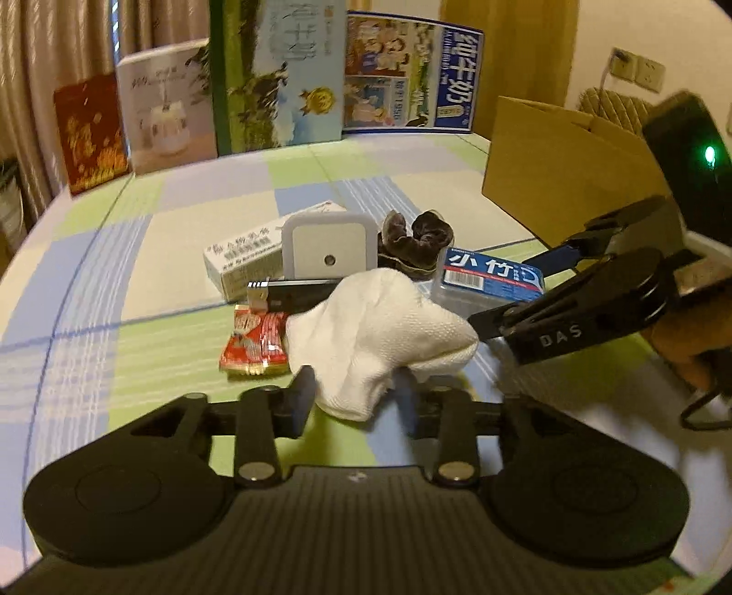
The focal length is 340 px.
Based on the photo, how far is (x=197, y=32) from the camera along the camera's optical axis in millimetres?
924

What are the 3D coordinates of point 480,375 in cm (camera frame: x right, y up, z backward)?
(7.7, -5.4, -20.0)

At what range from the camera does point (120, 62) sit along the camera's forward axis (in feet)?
0.99

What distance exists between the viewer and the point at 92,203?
0.36 meters

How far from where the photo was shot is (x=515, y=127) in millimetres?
310

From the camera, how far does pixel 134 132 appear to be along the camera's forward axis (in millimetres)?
372

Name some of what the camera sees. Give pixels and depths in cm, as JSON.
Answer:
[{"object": "brown scrunchie", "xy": [417, 243], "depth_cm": 25.8}, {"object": "black stick", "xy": [298, 293], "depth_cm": 22.2}, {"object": "white carton", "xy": [243, 261], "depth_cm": 23.4}, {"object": "red packet", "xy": [256, 343], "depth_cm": 19.6}, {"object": "white knitted cloth", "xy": [366, 330], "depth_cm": 14.6}]

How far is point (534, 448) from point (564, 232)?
296 millimetres

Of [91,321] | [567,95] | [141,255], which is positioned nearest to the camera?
[91,321]

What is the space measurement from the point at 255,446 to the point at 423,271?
21.5cm

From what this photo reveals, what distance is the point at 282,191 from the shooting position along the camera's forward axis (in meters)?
0.38

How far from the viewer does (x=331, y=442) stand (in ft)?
0.54

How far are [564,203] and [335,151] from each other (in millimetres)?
333

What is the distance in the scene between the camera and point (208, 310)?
23.3 centimetres

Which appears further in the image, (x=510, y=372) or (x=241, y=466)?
(x=510, y=372)

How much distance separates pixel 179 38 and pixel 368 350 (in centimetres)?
141.6

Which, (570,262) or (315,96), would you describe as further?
(315,96)

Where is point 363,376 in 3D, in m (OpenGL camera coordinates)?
(0.002, -0.038, -0.145)
